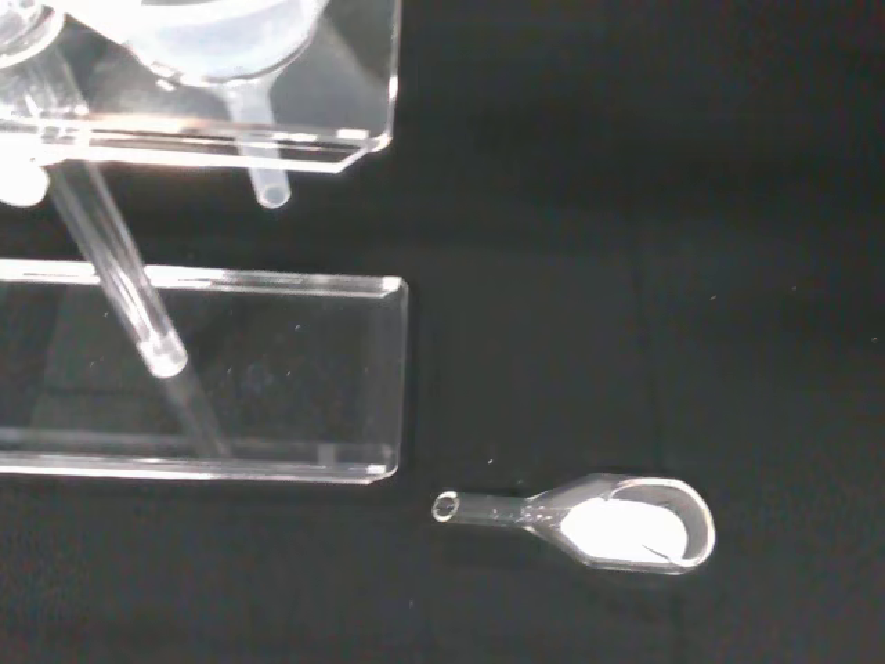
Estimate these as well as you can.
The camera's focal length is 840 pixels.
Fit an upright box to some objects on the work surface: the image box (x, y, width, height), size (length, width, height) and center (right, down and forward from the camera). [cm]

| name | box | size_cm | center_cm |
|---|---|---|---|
| glass weighing funnel | [431, 474, 284, 100] | [10.6, 3.2, 2.0] | [5.0, 7.2, 32.9] |

